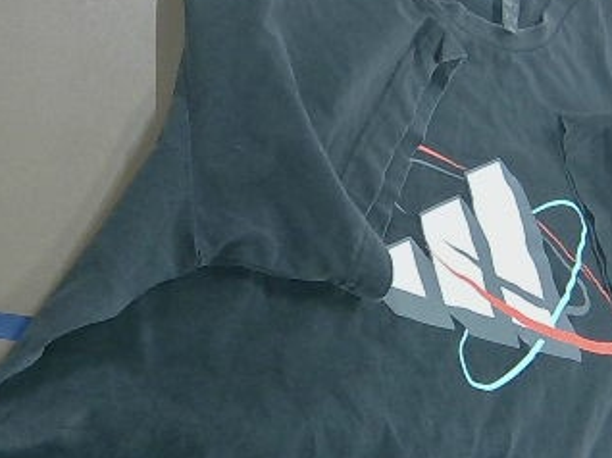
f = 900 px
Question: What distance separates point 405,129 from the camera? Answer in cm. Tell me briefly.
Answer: Relative to the camera, point 405,129 sits at a depth of 50.2 cm.

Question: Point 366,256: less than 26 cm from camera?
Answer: No

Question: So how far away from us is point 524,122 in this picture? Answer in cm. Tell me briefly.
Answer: The camera is separated from point 524,122 by 57.5 cm.

